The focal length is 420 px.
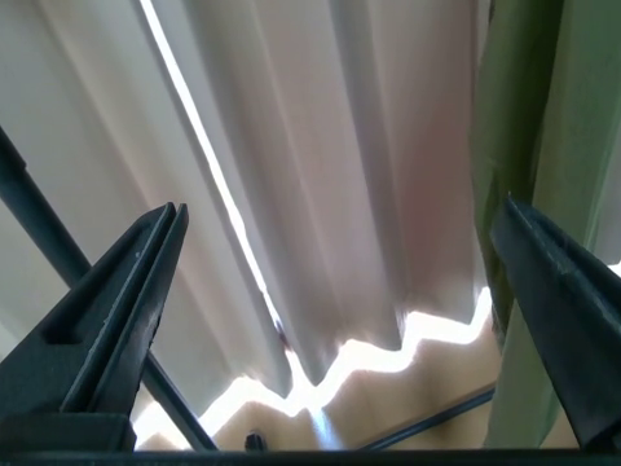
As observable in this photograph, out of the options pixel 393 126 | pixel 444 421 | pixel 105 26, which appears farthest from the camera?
pixel 444 421

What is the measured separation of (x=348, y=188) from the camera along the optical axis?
578 mm

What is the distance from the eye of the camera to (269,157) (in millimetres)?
524

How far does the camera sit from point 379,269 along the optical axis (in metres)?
0.684

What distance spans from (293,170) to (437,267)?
34.4cm

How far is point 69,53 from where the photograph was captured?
413 millimetres

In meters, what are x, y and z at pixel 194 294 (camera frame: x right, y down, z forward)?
(-0.173, 0.092, 0.633)

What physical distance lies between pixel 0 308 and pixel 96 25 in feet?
1.319

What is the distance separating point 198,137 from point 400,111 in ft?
0.826

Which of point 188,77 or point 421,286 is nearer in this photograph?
point 188,77

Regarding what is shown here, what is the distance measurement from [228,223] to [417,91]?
0.293 m

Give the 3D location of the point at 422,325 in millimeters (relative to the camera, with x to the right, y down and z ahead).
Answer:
(221, 182, 837)

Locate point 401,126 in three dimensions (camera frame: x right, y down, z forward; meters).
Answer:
(0.119, -0.139, 0.550)

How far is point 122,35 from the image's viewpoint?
15.91 inches

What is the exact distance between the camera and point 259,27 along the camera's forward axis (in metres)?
0.434

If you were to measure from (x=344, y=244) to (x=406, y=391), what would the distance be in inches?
13.81

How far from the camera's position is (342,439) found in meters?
0.767

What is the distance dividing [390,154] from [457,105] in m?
0.108

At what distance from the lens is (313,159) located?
541 mm

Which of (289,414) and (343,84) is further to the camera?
(289,414)

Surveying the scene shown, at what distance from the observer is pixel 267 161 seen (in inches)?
20.74

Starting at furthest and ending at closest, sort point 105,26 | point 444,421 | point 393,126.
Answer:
point 444,421
point 393,126
point 105,26

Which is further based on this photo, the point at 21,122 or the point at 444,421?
the point at 444,421
